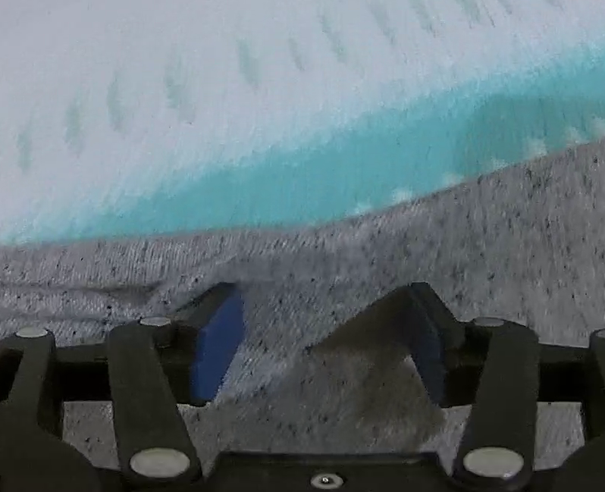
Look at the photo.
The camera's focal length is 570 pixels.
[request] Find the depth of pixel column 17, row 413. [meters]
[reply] 0.069 meters
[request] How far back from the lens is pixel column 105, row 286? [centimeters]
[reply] 15.5 centimeters
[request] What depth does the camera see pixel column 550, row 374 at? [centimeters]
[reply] 9.1 centimeters
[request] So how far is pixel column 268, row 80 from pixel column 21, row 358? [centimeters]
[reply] 15.0 centimeters
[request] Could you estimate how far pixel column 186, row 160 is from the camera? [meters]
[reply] 0.192 meters
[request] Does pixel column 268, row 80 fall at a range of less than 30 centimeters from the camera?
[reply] Yes
